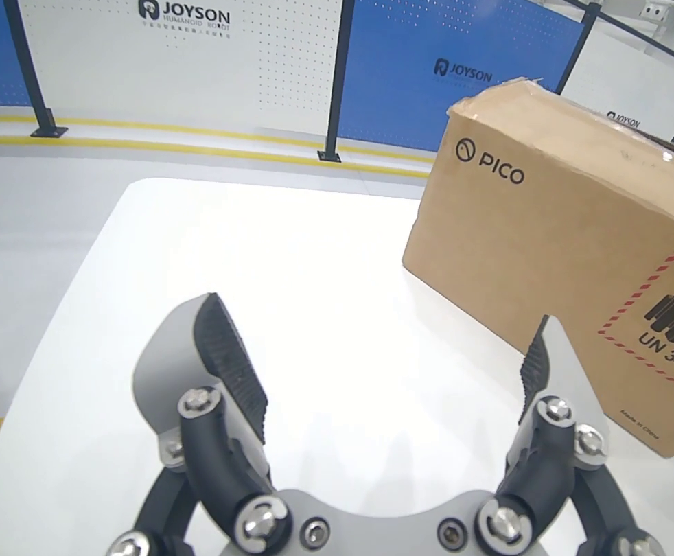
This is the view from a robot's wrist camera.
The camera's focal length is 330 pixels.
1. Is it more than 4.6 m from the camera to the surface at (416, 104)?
no
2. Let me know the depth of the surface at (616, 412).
0.23 m
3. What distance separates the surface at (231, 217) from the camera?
0.39 m
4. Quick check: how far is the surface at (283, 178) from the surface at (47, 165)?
1.07 m
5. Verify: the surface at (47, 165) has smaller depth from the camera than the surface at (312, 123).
yes
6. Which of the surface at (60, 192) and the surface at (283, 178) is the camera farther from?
the surface at (283, 178)
